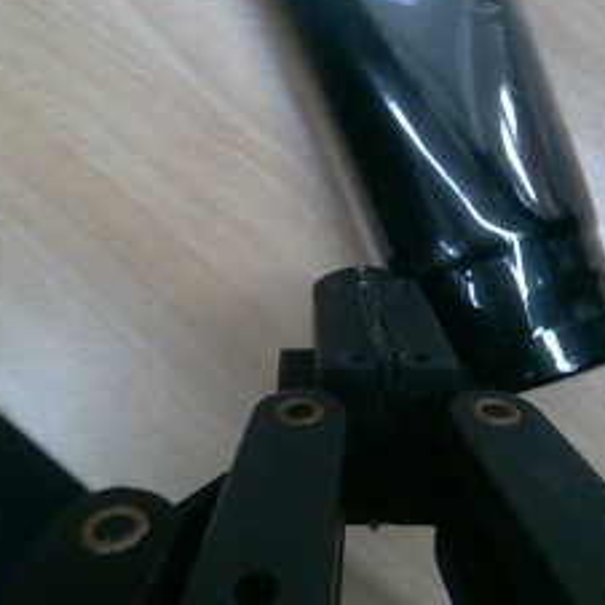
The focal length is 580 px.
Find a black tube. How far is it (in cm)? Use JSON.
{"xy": [413, 30], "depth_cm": 11.2}
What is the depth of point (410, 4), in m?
0.112
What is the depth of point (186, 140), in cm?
13.8
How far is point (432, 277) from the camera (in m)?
0.093
